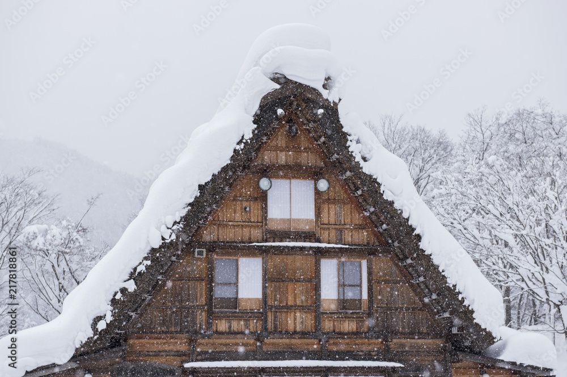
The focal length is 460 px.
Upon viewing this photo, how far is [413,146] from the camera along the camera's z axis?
23047 mm

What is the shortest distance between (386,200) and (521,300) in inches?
748

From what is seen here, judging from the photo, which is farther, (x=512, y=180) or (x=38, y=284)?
(x=38, y=284)

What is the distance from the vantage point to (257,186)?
9.51m

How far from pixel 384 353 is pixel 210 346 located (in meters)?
3.52

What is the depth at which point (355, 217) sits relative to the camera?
9.67m

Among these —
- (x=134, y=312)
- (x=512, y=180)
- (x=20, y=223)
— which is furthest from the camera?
(x=20, y=223)

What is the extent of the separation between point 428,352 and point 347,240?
2.87 metres

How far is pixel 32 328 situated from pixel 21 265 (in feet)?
57.3

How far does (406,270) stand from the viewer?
31.0ft

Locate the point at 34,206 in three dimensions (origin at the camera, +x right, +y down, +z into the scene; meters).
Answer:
(-11.15, 0.80, 20.72)

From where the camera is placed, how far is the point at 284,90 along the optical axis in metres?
8.98

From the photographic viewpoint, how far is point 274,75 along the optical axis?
30.5ft

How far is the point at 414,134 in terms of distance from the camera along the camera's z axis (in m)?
23.7

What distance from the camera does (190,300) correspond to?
8961mm

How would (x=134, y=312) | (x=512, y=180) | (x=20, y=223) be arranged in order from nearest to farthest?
(x=134, y=312) → (x=512, y=180) → (x=20, y=223)

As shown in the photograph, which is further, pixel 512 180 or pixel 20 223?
pixel 20 223

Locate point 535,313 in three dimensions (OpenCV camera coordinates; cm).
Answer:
(1162, 574, 2134)

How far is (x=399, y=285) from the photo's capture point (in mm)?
9578

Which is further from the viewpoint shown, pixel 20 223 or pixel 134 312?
pixel 20 223

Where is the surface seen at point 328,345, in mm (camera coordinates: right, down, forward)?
(903, 3142, 9281)

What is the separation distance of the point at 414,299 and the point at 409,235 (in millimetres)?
1625

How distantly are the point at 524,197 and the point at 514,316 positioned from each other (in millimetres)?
11896
